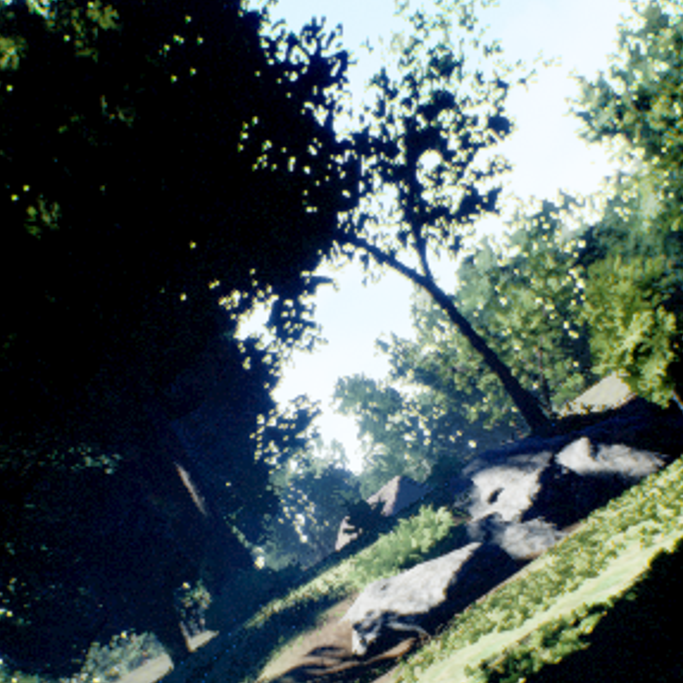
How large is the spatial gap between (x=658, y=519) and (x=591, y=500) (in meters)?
9.52

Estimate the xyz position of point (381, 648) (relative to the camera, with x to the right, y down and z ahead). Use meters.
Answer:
(0.78, 5.80, 13.51)

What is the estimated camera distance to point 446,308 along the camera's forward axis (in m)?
32.8

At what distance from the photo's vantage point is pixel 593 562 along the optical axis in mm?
8731

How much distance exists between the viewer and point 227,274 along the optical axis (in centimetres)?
3959

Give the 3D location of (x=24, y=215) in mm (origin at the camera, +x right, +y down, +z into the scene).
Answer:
(-11123, -4157, 28284)

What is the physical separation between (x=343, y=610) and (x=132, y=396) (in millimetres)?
20092

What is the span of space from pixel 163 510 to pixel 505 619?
86.0 ft

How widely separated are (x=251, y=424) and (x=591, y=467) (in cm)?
3001

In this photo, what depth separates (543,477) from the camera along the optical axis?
19101 mm

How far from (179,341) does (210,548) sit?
934 cm

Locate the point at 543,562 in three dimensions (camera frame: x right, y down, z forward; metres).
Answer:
(3.80, 4.16, 13.68)

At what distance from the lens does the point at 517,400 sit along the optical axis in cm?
3083

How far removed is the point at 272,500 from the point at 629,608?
47081mm

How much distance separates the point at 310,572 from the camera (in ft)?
75.5

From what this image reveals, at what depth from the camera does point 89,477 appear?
36.7 meters

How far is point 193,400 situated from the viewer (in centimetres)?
3686

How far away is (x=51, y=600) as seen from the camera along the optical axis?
134 ft
